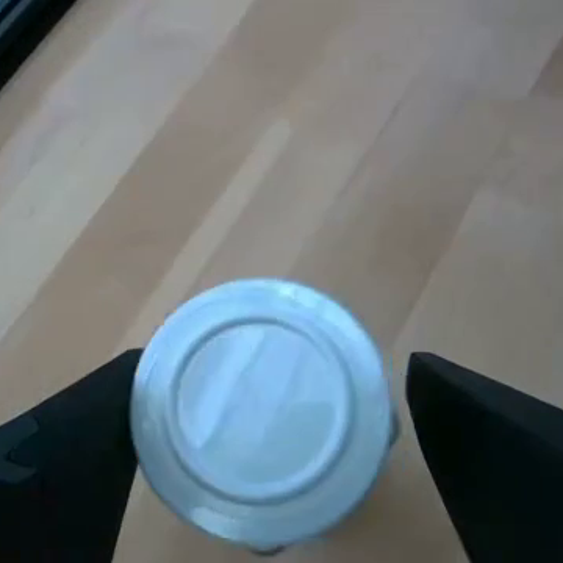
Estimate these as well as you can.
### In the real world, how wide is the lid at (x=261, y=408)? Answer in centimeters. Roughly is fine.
Roughly 4 centimeters

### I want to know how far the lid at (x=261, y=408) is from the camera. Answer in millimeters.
Roughly 84 millimeters

